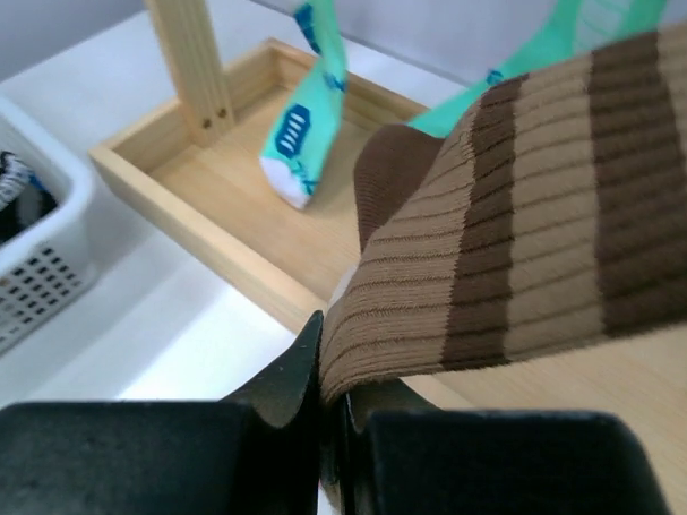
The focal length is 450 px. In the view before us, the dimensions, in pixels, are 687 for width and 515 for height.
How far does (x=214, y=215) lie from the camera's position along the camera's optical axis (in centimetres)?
40.4

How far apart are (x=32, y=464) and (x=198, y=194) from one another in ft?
1.350

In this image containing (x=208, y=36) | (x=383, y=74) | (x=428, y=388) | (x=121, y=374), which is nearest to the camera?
(x=428, y=388)

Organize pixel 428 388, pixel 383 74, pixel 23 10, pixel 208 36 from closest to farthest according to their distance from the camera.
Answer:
1. pixel 428 388
2. pixel 208 36
3. pixel 383 74
4. pixel 23 10

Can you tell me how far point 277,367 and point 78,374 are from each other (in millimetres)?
295

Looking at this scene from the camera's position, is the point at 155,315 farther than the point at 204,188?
No

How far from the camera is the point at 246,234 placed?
1.281 ft

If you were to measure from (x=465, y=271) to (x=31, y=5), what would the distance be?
0.759 m

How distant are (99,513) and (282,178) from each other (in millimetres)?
378

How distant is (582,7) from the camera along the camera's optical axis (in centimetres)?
28.6

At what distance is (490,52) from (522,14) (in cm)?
5.4

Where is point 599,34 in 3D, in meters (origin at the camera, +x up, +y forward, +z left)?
(0.142, 0.281, -0.163)

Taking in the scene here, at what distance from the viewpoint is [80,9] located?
63.7cm

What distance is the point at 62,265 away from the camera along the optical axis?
31.2 centimetres

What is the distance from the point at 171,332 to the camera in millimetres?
341

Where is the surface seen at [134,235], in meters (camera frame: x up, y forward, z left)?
(0.019, 0.396, 0.188)

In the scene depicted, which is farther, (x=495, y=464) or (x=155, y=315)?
(x=155, y=315)

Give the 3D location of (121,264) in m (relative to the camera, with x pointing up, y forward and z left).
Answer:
(-0.006, 0.378, 0.191)

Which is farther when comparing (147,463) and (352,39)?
(352,39)

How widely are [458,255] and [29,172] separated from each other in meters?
0.348

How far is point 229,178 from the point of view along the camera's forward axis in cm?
43.0

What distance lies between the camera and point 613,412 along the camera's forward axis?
0.975 feet

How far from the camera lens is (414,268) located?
7.8 cm
